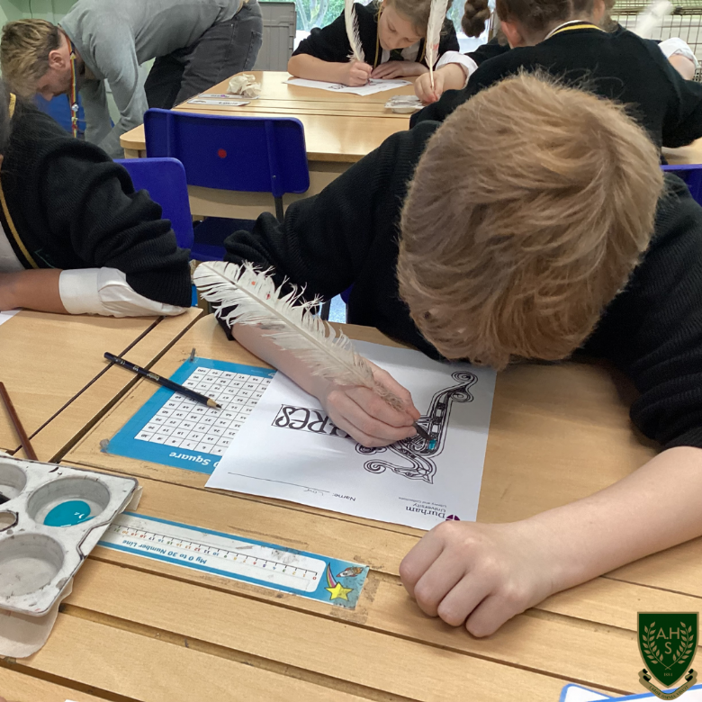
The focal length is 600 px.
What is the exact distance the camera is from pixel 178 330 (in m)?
1.08

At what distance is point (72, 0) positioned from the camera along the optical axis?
4.84m

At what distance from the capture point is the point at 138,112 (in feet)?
10.8

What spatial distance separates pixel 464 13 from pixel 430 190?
302cm

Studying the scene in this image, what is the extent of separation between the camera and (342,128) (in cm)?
221

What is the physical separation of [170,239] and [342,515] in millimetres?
700

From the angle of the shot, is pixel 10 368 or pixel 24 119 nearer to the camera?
pixel 10 368

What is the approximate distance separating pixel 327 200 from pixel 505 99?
0.49m

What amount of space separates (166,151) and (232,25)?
6.26ft

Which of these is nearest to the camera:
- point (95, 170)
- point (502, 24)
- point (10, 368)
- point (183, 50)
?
point (10, 368)

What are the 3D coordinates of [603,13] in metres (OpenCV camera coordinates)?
(0.77, -1.03, 1.83)

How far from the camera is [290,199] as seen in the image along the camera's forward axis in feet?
6.79

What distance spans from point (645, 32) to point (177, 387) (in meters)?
3.37

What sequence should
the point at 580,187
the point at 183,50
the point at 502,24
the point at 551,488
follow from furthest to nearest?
the point at 183,50
the point at 502,24
the point at 551,488
the point at 580,187

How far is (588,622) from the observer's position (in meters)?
0.58

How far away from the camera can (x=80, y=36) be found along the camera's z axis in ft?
9.90

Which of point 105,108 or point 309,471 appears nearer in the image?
point 309,471

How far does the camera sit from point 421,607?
1.91 feet

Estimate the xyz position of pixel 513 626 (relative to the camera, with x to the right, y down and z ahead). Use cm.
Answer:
(16, 27, 58)

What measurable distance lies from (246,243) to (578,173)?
0.69 metres

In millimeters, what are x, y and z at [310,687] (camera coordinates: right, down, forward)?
(-34, 289, 516)

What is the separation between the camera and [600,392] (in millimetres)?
922
